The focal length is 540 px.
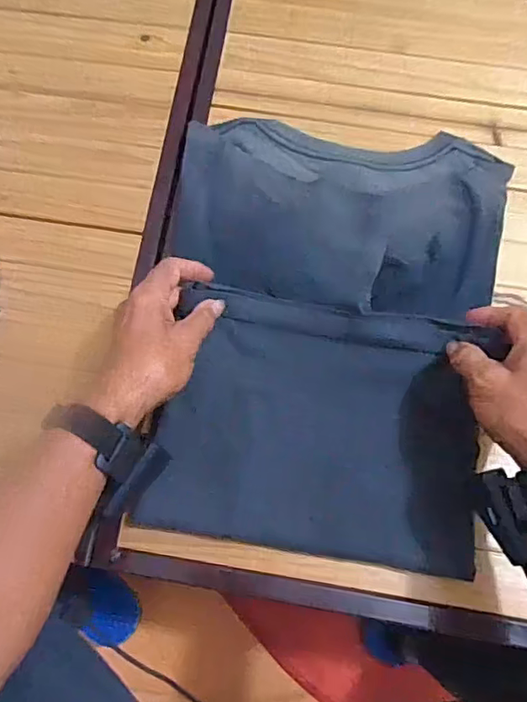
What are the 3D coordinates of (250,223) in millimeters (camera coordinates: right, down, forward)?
(-14, -123, 538)

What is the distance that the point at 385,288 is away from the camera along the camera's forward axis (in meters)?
0.510

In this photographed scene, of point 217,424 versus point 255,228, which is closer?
point 217,424

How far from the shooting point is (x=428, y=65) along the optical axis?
0.630 meters

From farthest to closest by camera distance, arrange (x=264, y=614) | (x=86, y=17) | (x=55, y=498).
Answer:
(x=264, y=614) → (x=86, y=17) → (x=55, y=498)

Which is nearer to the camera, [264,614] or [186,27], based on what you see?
[186,27]

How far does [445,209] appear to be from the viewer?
0.554 metres

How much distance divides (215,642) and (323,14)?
819 millimetres

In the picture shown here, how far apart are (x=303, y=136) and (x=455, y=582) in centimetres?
44.2

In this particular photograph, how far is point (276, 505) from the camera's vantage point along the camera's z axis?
46.0cm

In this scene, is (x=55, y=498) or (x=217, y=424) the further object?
(x=217, y=424)

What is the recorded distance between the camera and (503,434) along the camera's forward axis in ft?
1.302

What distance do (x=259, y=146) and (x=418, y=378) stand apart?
10.97 inches

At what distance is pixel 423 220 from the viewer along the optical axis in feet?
1.794

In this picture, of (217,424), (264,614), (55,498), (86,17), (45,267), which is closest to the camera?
(55,498)

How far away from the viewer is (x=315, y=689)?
0.743 meters

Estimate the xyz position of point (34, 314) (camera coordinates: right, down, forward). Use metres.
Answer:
(-0.224, -0.035, 0.515)

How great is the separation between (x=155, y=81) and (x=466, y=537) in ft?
1.802

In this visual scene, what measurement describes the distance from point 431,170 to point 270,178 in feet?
0.525

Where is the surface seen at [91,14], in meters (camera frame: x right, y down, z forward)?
(-0.197, -0.380, 0.625)

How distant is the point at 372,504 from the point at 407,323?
0.526 ft

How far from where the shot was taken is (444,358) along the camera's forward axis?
0.480 metres

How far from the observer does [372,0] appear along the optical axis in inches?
25.44
